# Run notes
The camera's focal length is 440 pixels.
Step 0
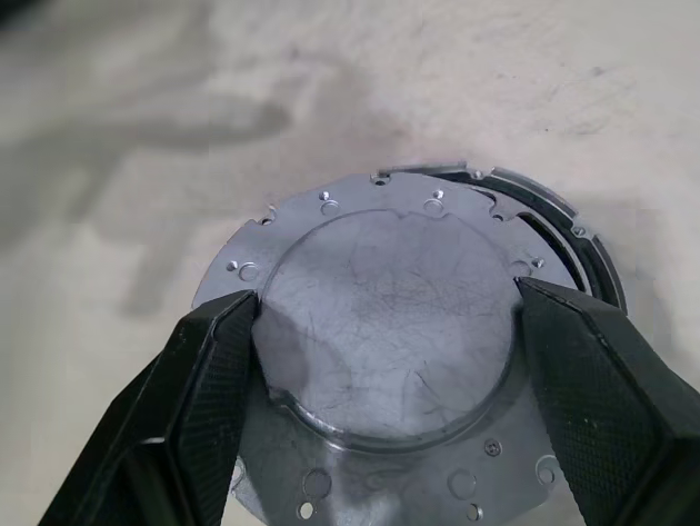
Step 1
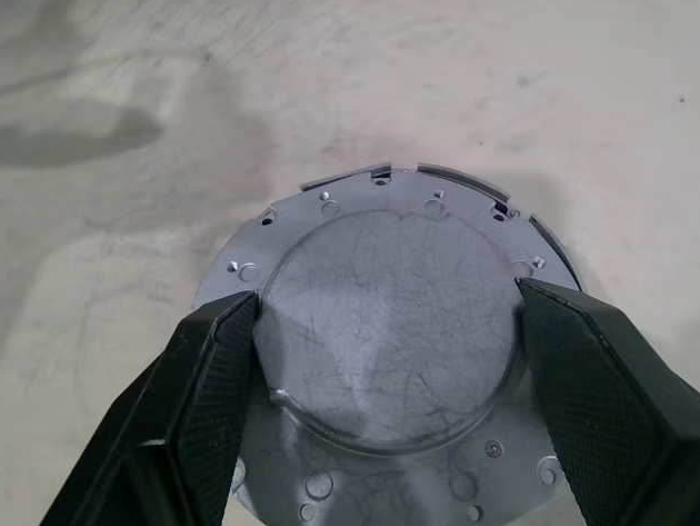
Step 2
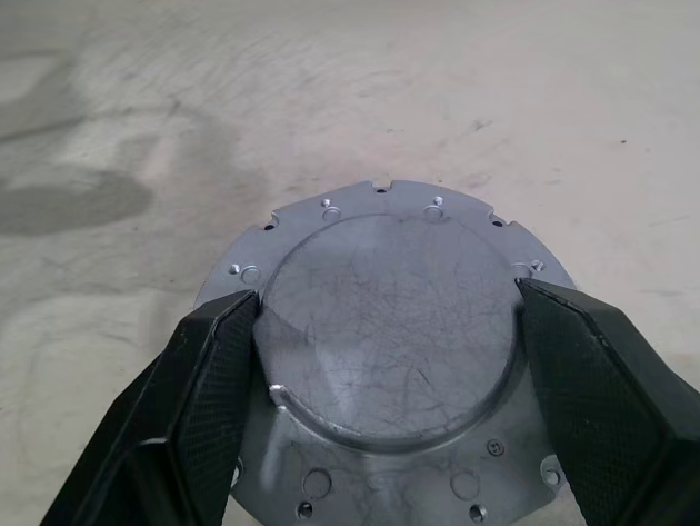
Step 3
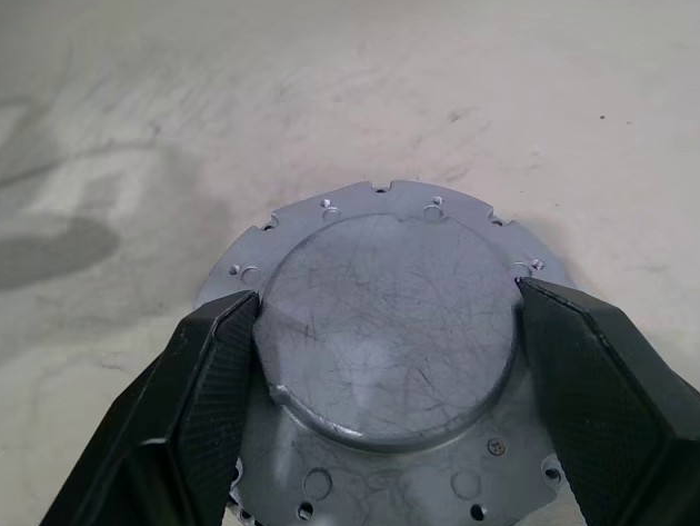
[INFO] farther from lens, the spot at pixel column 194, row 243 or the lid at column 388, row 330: The spot at pixel column 194, row 243
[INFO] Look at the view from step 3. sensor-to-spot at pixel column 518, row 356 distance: 9.6 centimeters
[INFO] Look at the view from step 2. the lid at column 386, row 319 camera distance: 9.7 centimeters
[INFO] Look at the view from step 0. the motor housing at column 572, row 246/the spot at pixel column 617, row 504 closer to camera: The spot at pixel column 617, row 504
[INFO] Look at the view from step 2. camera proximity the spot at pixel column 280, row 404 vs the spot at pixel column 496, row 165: The spot at pixel column 280, row 404
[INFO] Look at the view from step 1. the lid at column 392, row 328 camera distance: 9.5 centimeters
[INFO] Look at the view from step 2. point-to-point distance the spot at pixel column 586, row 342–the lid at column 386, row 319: 3.9 centimeters
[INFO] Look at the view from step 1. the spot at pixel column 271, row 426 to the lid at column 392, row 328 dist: 3.2 centimeters
